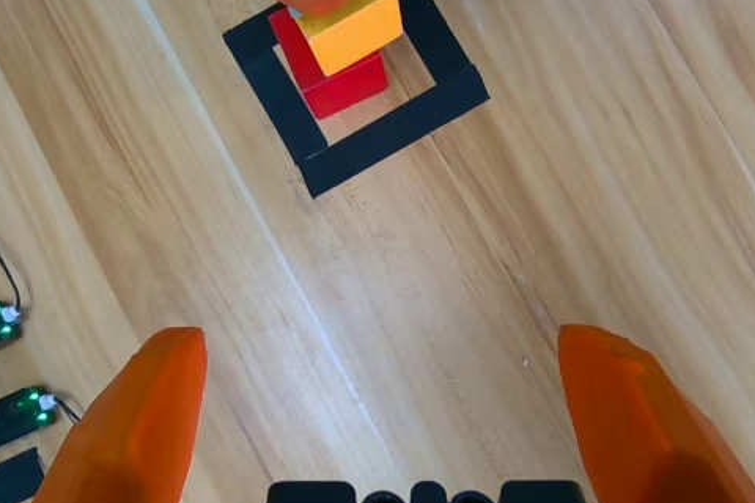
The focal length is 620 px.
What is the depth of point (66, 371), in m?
0.335
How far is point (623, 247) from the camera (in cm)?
29.8
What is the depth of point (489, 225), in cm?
30.6
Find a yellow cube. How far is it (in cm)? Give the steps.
Position in the image: (343, 36)
Endpoints: (310, 48), (399, 3)
Span in the image = sqrt((399 - 310)^2 + (48 - 3)^2) = 100 px
Physical span: about 4.0 cm
Distance from the camera = focal length * physical span / span in the image = 620 * 4.0 / 100 = 24.8 cm
